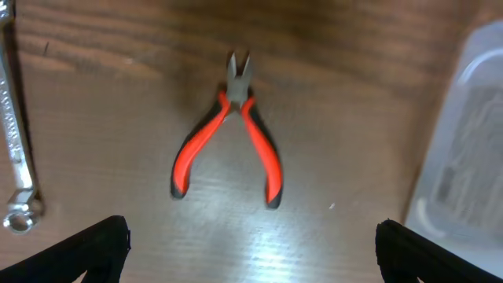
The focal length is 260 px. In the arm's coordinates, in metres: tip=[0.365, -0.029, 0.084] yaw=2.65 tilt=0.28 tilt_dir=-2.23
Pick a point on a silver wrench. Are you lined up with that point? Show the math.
Silver wrench: at (14, 141)
Going straight down, the gripper lands at: (245, 164)
Offset right in the image: about -0.163 m
Offset up in the image: about 0.017 m
Image right, in the arm's axes = (cos(yaw), sin(yaw)) = (cos(2.65), sin(2.65)) = (-0.882, 0.472)
Image up, in the arm's axes = (-sin(yaw), cos(yaw)) = (-0.472, -0.882)
Move = offset right * image right + offset up * image up = -0.163 * (-0.882, 0.472) + 0.017 * (-0.472, -0.882) = (0.136, -0.092) m
New position = tip + move = (0.365, -0.029) + (0.136, -0.092) = (0.501, -0.121) m
Distance to move = sqrt(0.136^2 + (-0.092)^2) = 0.164 m
Lined up (within 0.02 m)? 0.164 >= 0.02, so no
